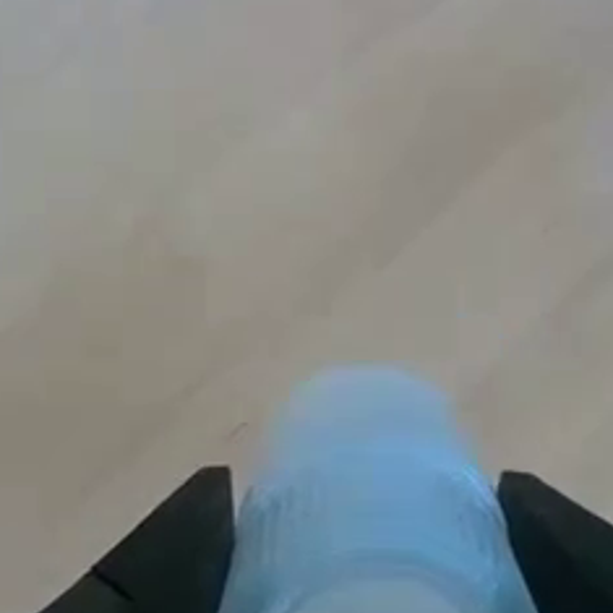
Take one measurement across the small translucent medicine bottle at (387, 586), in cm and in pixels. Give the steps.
Actual size ≈ 2.9 cm
Endpoints: (228, 586), (525, 586)
Size in pixels = 525 - 228 = 297 px
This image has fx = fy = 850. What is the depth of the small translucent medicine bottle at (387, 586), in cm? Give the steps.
Distance from the camera = focal length × actual size / size in pixels = 850 × 2.9 / 297 = 8.3 cm
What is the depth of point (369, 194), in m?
0.244
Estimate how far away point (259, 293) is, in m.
0.240
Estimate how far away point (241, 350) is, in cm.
24.0
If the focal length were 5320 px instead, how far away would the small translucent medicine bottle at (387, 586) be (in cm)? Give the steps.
Distance from the camera = focal length × actual size / size in pixels = 5320 × 2.9 / 297 = 51.9 cm
